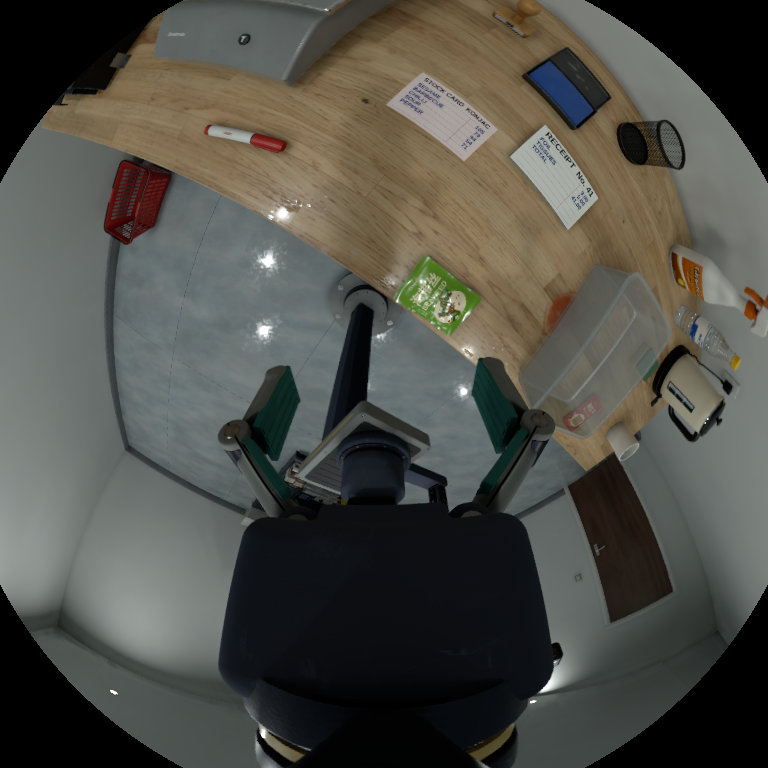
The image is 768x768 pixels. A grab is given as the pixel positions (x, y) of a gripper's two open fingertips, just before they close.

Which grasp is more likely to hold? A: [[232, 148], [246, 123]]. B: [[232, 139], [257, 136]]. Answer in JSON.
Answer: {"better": "A", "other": "too_narrow"}

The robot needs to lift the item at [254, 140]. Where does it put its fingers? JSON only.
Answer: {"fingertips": [[239, 149], [251, 125]]}

